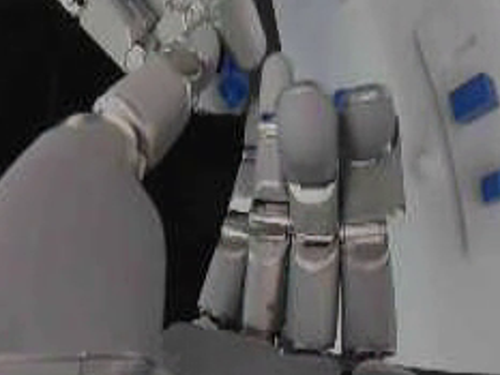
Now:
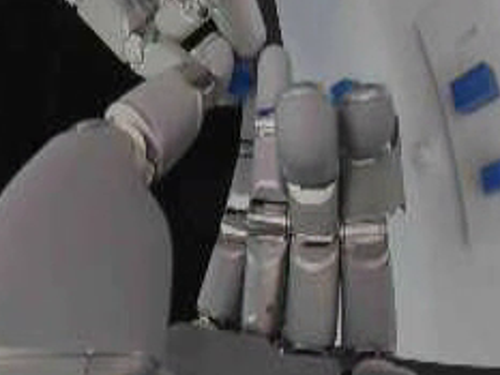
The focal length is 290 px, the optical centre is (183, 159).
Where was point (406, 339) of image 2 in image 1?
[406, 341]
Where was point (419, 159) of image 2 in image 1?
[419, 168]
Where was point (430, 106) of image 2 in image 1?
[429, 115]
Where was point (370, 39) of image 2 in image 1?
[369, 48]
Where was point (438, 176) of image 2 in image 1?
[438, 184]
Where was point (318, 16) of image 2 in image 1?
[317, 24]
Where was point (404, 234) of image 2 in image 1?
[404, 236]
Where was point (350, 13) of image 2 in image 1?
[349, 22]
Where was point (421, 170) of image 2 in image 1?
[421, 178]
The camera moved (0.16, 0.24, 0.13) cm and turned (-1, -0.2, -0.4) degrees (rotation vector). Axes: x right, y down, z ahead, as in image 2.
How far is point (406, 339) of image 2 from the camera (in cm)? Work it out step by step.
Match in image 1: (406, 341)
Lens distortion: too large to triangulate
Depth by eye ≈ 14.4 cm
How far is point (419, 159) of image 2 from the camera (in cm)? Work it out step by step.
Match in image 1: (419, 168)
Lens distortion: too large to triangulate
Depth by eye ≈ 14.7 cm
